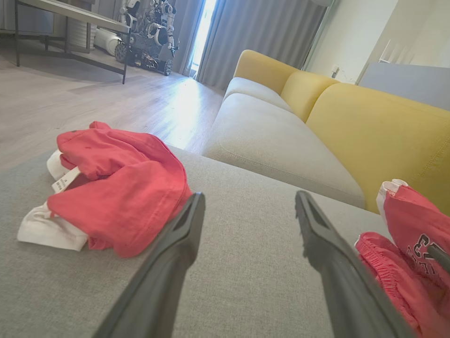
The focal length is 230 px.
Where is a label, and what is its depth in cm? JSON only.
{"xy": [59, 186], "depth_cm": 22.5}
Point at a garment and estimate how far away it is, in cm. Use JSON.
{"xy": [120, 208], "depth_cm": 21.3}
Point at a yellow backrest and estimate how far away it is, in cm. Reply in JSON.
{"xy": [395, 137], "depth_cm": 79.1}
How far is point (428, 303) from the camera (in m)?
0.245
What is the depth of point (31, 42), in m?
2.135
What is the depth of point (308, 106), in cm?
175.9
